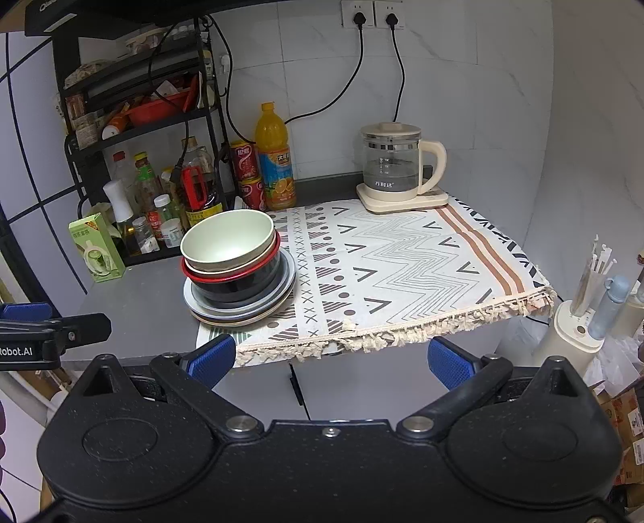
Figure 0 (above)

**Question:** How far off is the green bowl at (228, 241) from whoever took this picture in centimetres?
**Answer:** Roughly 51.4 cm.

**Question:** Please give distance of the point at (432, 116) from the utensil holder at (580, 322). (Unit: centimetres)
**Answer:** I get 79.4 cm.

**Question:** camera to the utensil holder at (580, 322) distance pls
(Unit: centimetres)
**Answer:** The utensil holder at (580, 322) sits about 67.8 cm away.

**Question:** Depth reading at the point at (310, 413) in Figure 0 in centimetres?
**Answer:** Around 63.3 cm.

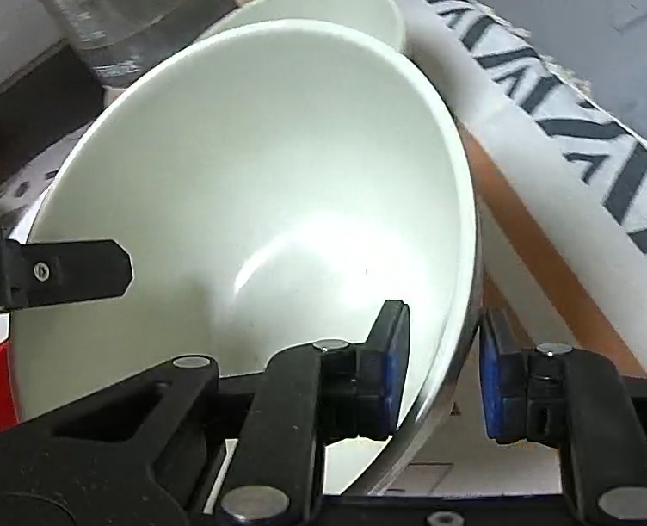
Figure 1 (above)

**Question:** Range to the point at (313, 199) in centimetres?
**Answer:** Estimated at 20.7 cm.

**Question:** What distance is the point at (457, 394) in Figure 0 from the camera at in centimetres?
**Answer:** Maybe 6.4 cm.

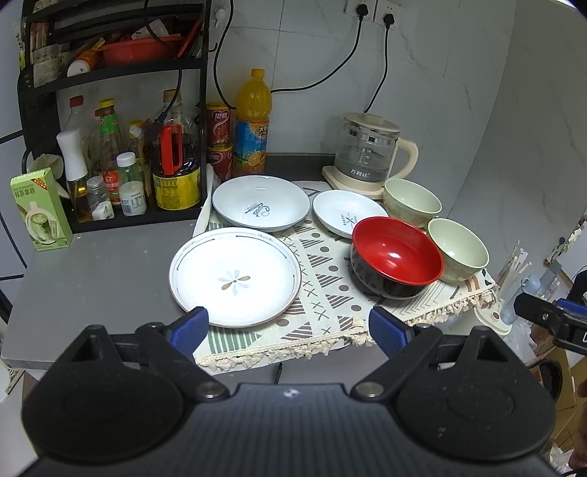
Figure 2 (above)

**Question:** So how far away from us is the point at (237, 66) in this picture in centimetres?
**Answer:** Estimated at 54.8 cm.

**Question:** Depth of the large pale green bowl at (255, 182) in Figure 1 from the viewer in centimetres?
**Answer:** Roughly 20.8 cm.

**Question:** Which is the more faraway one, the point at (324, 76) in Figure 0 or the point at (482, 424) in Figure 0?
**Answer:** the point at (324, 76) in Figure 0

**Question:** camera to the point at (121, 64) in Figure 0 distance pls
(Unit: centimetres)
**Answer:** 42.9 cm.

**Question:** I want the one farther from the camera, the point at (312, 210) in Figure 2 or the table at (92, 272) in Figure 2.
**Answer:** The point at (312, 210) in Figure 2, it's more distant.

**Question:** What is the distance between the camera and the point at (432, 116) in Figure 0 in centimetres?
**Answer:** The depth is 79.4 cm.

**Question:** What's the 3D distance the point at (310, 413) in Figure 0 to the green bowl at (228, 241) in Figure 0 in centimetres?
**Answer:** Estimated: 42.6 cm.

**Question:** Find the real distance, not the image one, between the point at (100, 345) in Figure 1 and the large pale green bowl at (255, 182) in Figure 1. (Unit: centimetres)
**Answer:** They're about 7.4 cm apart.

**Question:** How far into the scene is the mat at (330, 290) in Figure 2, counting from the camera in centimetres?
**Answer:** Roughly 44.7 cm.

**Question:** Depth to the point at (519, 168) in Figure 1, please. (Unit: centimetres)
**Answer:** Roughly 31.6 cm from the viewpoint.

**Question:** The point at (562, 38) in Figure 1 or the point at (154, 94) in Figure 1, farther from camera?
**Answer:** The point at (562, 38) in Figure 1 is the farther one.

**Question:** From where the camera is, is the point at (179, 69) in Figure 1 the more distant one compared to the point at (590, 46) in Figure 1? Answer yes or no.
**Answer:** no

